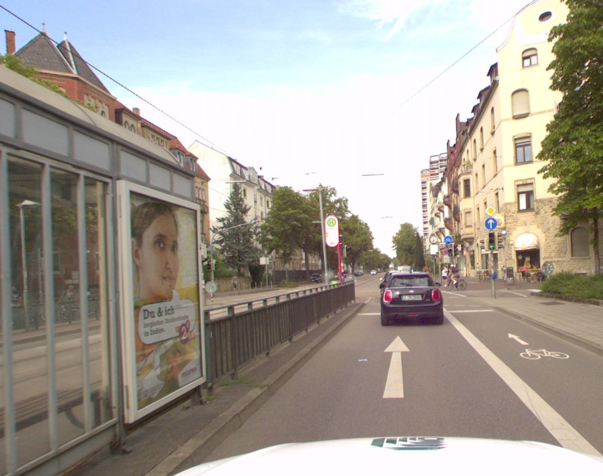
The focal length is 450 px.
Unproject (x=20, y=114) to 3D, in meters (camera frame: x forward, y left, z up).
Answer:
(3.09, 1.56, 0.69)

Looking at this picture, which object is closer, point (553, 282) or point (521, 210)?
point (553, 282)

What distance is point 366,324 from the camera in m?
11.8

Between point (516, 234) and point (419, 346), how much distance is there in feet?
85.7

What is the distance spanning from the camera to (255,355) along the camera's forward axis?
6641 mm

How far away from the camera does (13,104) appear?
3.06m

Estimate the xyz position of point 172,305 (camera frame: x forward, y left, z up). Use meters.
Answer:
(4.49, 1.13, -0.64)

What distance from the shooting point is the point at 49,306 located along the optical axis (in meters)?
3.22

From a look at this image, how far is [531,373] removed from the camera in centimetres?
567

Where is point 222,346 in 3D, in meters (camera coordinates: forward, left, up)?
(5.68, 0.89, -1.30)

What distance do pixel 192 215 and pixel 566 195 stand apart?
26848 mm

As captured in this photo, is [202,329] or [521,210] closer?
[202,329]

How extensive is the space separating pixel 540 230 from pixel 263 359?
2842 centimetres

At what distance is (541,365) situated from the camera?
5.96 metres

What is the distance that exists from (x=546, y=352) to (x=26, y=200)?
715 centimetres

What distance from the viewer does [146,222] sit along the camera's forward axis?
13.6ft

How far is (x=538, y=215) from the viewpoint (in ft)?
95.9

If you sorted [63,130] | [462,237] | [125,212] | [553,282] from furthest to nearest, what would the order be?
[462,237], [553,282], [125,212], [63,130]

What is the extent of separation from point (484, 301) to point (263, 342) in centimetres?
1337

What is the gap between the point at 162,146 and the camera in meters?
5.02

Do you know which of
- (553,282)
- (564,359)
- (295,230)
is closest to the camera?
(564,359)

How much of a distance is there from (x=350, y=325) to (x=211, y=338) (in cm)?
687

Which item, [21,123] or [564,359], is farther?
[564,359]
